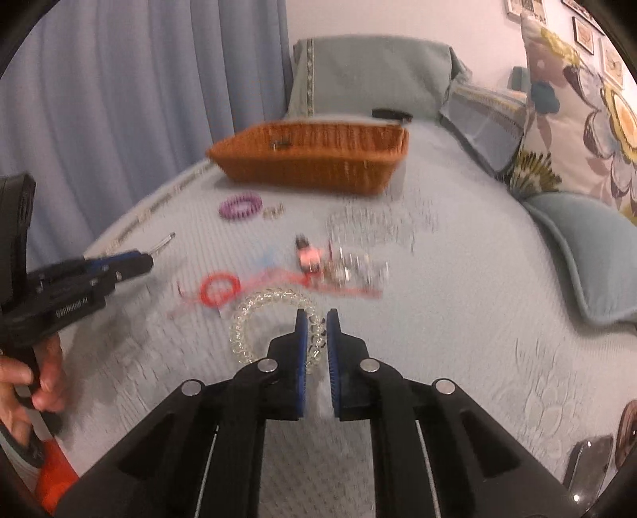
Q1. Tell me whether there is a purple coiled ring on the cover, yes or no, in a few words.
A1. Yes, near the basket.

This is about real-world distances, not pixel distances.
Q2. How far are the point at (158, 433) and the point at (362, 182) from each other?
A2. roughly 29 cm

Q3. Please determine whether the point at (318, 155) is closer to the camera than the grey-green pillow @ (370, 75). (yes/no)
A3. yes

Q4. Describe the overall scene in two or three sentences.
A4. A bed or couch with a pale textured cover holds an orange-brown woven basket and a scatter of hair ties and other small accessories. Cushions rest along the right side, and a blue-grey curtain hangs on the left. Black gripper jaws reach in from the bottom, and a hand holds another black gripper-like device at the left.

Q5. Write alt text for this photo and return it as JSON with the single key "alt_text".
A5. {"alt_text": "Black gripper jaws over a pale bedspread with a woven basket, colourful hair ties and small accessories, with cushions to the right."}

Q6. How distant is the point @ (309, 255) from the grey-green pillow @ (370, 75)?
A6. roughly 112 cm

